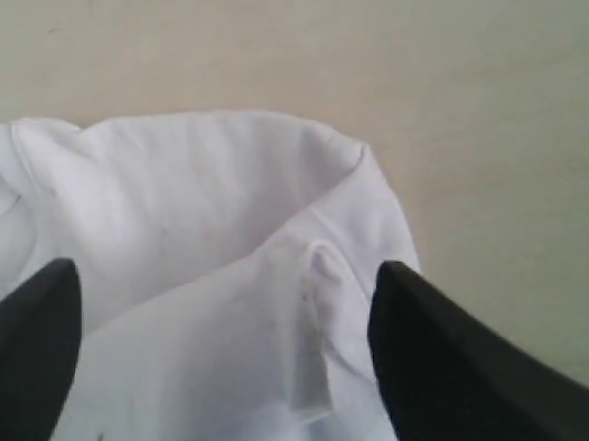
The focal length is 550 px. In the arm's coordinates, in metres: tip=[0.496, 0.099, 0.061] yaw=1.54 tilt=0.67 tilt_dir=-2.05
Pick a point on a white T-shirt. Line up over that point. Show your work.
White T-shirt: pixel (228, 236)
Going straight down, the gripper lands at: (315, 256)
Gap right in the image ~ -0.033 m
Gap up in the image ~ 0.000 m
Image right, in the arm's axes = (cos(yaw), sin(yaw)) = (cos(1.54), sin(1.54)) = (0.031, 1.000)
Image up, in the arm's axes = (-sin(yaw), cos(yaw)) = (-1.000, 0.031)
Move = gap right * image right + gap up * image up = -0.033 * (0.031, 1.000) + 0.000 * (-1.000, 0.031) = (-0.001, -0.033) m
Target = tip + move = (0.496, 0.099) + (-0.001, -0.033) = (0.495, 0.066) m
Distance to move = sqrt((-0.001)**2 + (-0.033)**2) = 0.033 m
Lined up already (within 0.02 m)? 0.033 >= 0.02, so no
